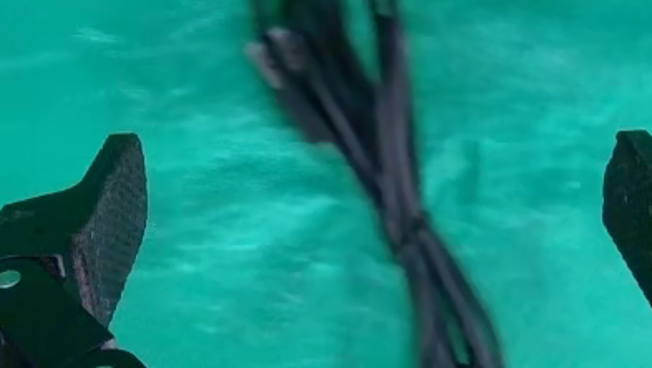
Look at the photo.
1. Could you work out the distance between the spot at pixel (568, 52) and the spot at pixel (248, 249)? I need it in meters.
0.103
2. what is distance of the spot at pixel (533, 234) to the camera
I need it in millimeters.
212
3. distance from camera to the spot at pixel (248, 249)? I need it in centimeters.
20.2
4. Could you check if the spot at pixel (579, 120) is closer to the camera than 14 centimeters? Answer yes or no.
no
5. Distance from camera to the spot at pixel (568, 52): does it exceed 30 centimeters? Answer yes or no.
no
